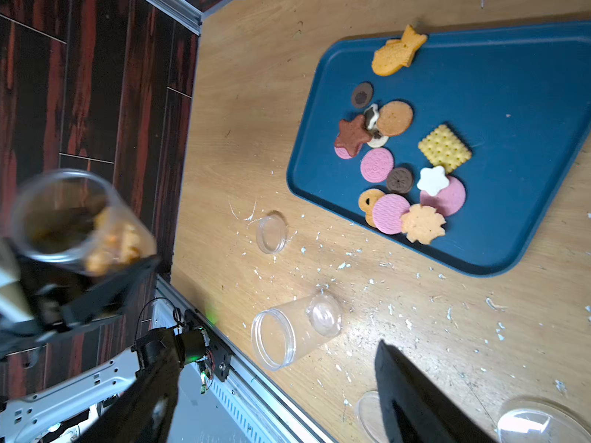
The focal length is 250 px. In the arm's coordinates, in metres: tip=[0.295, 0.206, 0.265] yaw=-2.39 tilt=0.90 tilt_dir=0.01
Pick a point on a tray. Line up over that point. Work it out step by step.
Tray: pixel (529, 114)
Spot straight below the gripper: (431, 285)
Error right in the picture ~ 0.087 m
Error up in the picture ~ 0.155 m
Picture right, in the arm's axes = (cos(yaw), sin(yaw)) = (cos(-2.39), sin(-2.39)) = (-0.731, -0.683)
Picture up, in the arm's axes = (-sin(yaw), cos(yaw)) = (0.683, -0.731)
Move = error right * picture right + error up * picture up = 0.087 * (-0.731, -0.683) + 0.155 * (0.683, -0.731) = (0.042, -0.173) m
Goal = tip + move = (0.295, 0.206) + (0.042, -0.173) = (0.337, 0.033) m
Distance to move = sqrt(0.042**2 + (-0.173)**2) = 0.178 m
Lined up already (within 0.02 m)? 0.178 >= 0.02, so no
